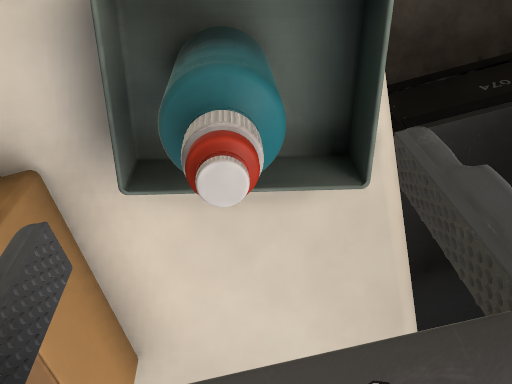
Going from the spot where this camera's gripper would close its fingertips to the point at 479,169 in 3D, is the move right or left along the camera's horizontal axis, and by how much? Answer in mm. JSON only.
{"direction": "right", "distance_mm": 64}

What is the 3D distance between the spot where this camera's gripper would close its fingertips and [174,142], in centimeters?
5.4

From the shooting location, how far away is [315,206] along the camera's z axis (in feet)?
1.082

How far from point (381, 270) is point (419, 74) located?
2.636 ft

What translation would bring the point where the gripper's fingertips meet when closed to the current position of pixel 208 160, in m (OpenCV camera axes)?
(-0.005, -0.014, 0.003)

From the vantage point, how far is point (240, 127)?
168mm

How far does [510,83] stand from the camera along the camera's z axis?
862 mm

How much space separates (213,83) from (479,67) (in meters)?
0.913

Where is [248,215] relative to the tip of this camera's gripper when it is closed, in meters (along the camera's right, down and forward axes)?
(0.005, 0.012, 0.176)

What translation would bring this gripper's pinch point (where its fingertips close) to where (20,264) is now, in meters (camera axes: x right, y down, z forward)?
(-0.055, 0.016, -0.021)

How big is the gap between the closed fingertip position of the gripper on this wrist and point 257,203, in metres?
0.172

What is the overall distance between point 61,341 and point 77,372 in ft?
0.078

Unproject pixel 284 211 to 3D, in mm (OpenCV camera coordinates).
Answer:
(19, 13, 330)

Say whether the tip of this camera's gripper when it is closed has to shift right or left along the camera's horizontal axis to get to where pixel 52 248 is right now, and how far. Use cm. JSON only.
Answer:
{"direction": "left", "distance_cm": 5.4}

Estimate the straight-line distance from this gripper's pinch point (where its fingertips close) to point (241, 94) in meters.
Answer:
0.054

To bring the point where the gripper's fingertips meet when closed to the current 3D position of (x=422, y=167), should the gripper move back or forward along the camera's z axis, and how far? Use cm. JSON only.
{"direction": "back", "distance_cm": 2.9}

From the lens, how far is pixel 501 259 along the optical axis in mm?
91

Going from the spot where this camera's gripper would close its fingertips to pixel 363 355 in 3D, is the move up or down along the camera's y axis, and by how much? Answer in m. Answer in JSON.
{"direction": "down", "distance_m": 0.018}

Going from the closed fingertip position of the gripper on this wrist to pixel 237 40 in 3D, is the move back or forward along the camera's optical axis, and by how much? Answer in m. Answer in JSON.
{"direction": "forward", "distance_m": 0.081}

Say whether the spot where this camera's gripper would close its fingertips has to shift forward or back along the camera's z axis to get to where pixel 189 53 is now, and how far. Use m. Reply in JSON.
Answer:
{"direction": "forward", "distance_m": 0.069}
